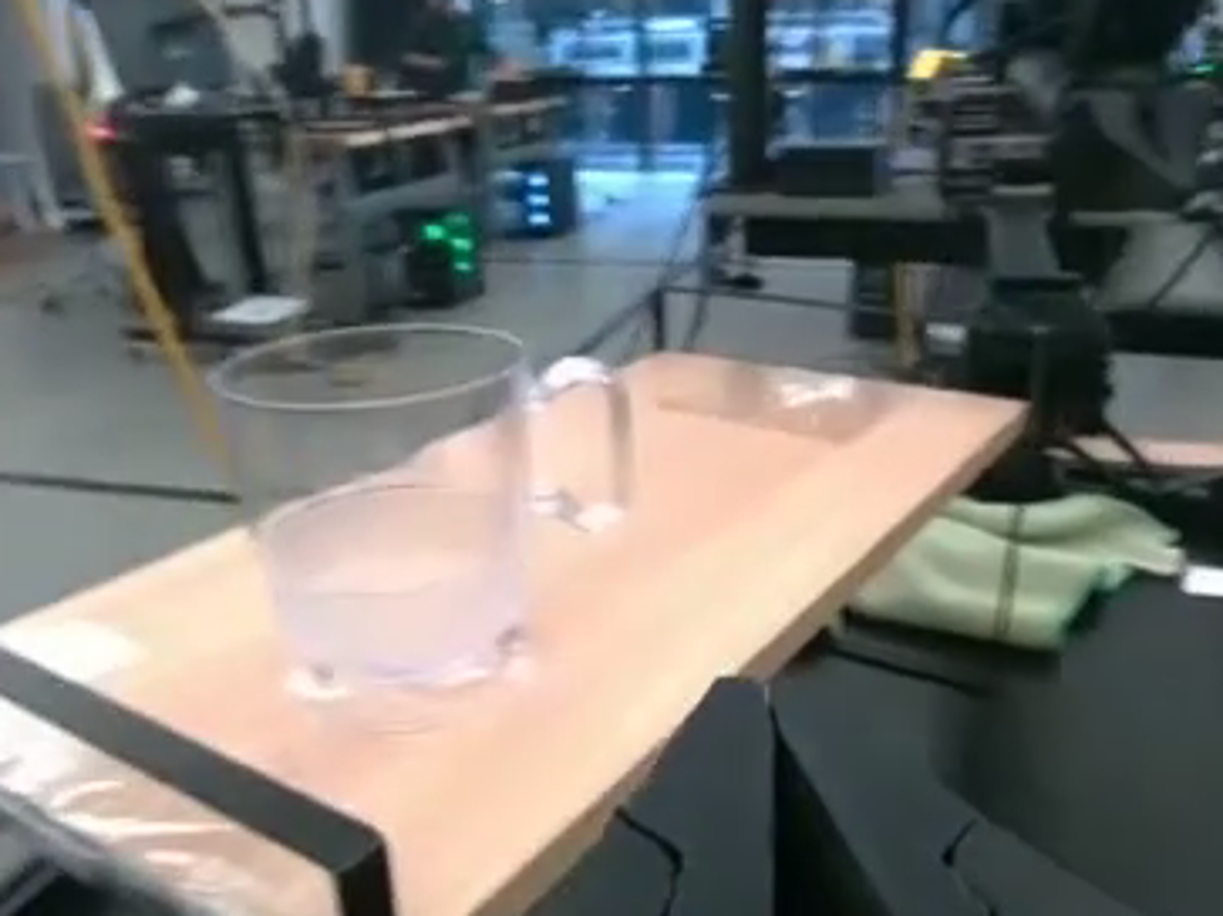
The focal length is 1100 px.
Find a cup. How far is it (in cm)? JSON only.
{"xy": [375, 412], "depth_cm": 23.3}
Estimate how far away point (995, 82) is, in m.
0.562
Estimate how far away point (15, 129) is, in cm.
562.4
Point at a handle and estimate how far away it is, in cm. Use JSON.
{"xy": [571, 513], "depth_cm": 39.3}
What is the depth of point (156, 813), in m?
0.238
